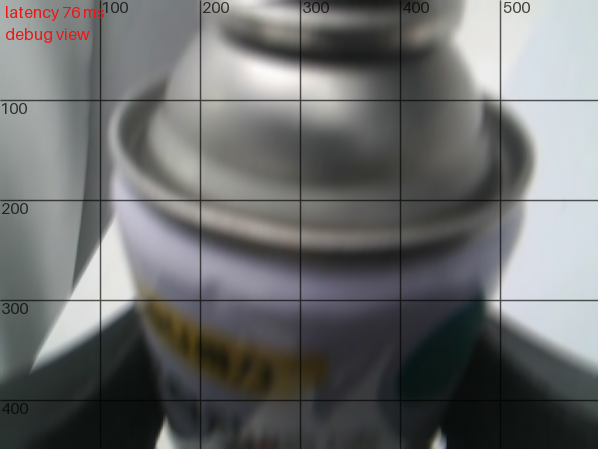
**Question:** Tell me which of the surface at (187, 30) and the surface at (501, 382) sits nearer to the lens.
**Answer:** the surface at (501, 382)

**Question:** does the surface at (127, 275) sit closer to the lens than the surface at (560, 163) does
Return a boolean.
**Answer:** false

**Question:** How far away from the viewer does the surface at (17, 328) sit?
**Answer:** 26.6 inches

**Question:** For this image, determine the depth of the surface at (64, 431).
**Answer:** 2.4 inches

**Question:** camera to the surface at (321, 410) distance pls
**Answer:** 2.7 inches

